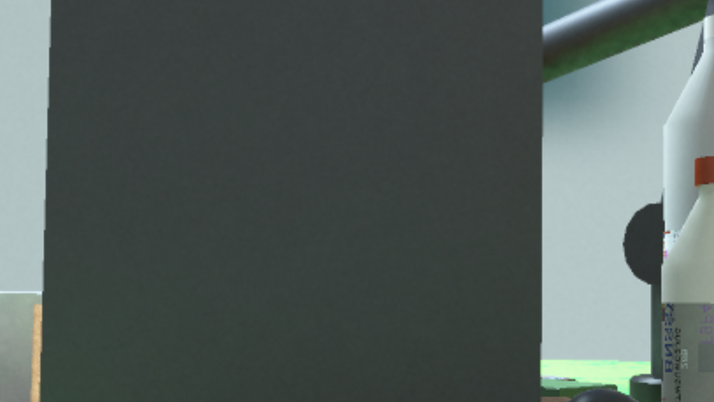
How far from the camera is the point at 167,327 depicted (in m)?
0.497

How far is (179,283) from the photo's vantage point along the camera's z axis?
1.637 ft

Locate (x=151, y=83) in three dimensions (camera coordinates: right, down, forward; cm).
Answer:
(-8.9, -5.1, 50.7)

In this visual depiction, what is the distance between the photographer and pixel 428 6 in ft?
1.681

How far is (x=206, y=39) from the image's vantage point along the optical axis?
0.509 m

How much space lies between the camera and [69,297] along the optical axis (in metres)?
0.498

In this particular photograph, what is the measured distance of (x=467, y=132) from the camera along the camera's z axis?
508 millimetres

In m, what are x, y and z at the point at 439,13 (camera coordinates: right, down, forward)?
(0.038, -0.086, 0.512)

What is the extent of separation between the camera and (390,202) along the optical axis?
504 mm

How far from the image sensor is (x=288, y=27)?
510 mm

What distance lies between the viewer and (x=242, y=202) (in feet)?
1.649

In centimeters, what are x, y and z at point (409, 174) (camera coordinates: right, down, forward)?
(2.4, -1.2, 50.5)
